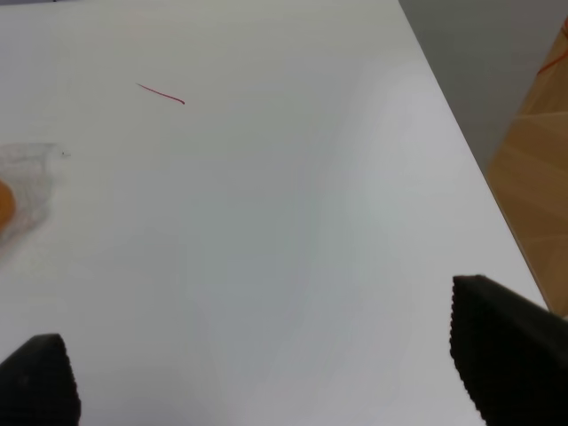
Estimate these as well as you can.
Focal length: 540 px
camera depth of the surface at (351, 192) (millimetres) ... 409
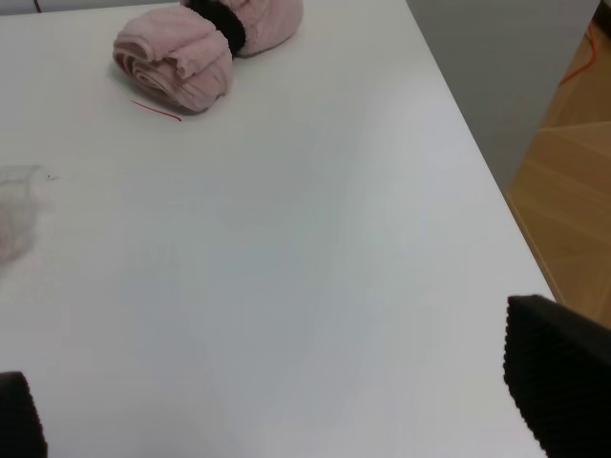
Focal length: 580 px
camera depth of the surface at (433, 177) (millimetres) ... 426
